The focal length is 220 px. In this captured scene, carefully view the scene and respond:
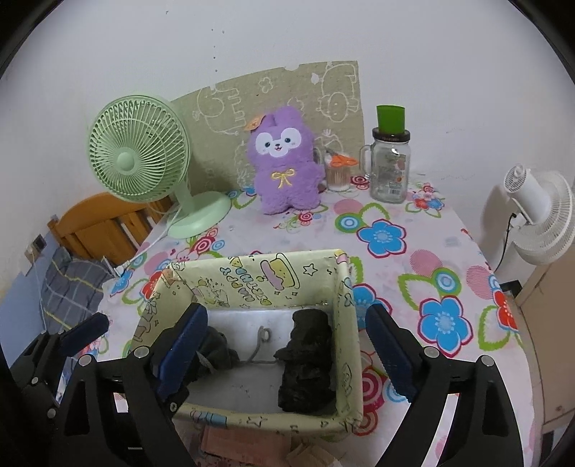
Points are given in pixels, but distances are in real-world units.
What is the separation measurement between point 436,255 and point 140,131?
50.3 centimetres

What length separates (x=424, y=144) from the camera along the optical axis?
426 mm

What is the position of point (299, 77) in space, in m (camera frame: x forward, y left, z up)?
(0.368, -0.029, 0.357)

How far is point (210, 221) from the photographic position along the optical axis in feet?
1.499

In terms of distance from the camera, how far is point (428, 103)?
1.165 ft

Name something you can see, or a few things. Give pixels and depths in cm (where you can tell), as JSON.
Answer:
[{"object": "white fan", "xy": [539, 216]}, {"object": "purple plush toy", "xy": [284, 165], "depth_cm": 39.4}, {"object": "green desk fan", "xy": [140, 158], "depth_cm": 28.4}, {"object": "dark drawstring pouch", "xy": [216, 354], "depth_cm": 20.2}, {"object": "yellow cartoon-print box", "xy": [345, 323], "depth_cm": 15.1}, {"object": "crumpled black cloth", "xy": [306, 363], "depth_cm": 17.9}]

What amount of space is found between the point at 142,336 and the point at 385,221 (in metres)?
0.392

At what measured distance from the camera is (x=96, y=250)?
0.770m

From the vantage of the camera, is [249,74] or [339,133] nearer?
[249,74]

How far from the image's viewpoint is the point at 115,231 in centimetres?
67.8

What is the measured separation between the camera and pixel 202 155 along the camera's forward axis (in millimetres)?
508

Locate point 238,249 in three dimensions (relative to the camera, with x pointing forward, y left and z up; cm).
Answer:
(38.6, 8.3, -0.6)

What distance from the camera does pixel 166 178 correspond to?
1.110 ft

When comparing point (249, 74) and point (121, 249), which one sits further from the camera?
point (121, 249)

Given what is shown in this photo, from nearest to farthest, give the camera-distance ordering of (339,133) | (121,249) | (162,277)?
(162,277)
(339,133)
(121,249)

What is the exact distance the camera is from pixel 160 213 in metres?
0.573

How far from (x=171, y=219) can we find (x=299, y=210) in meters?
0.288

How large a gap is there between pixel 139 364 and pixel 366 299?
25.6cm
